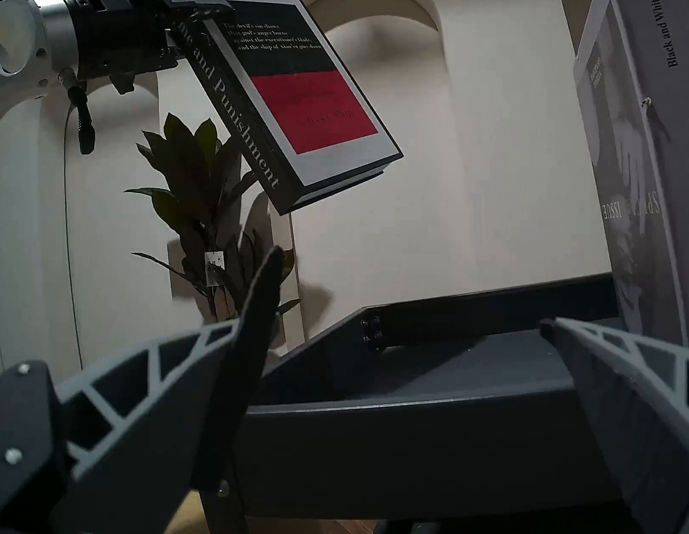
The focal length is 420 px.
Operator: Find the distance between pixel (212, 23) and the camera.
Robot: 37.5 cm.
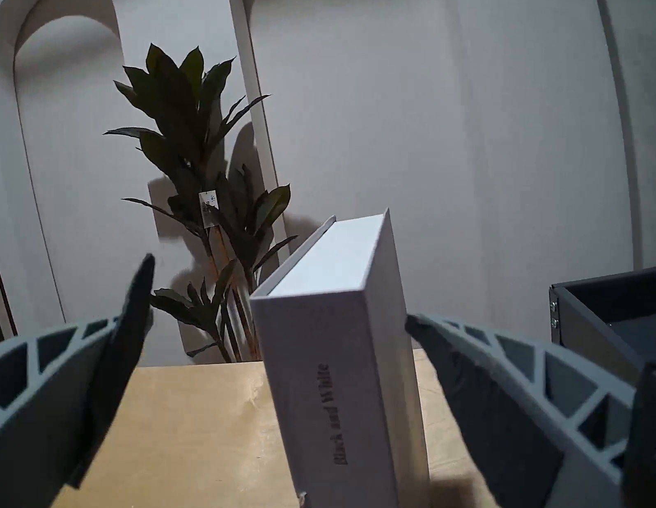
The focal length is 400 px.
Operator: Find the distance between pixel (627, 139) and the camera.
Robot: 147.0 cm.
